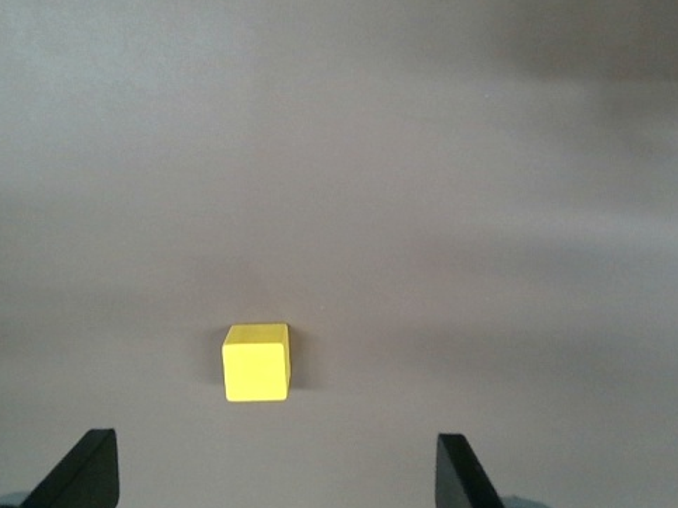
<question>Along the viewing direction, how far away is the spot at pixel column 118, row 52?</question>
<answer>0.425 metres</answer>
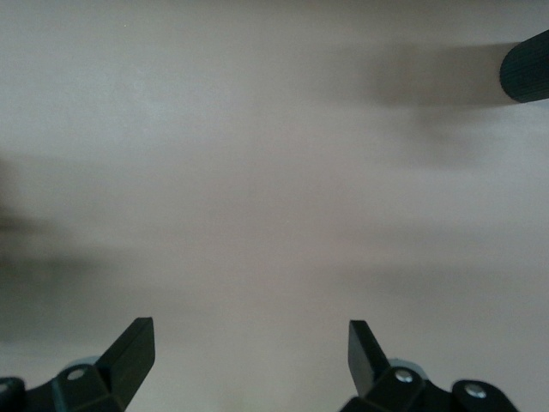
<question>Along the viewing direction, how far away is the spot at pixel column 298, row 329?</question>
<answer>0.624 metres</answer>
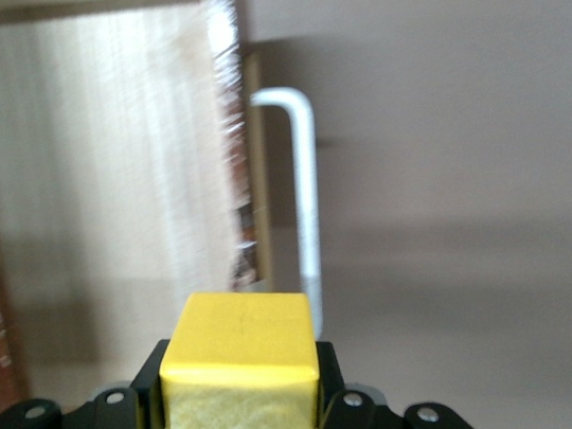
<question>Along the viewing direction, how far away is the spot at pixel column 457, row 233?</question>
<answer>0.386 metres</answer>
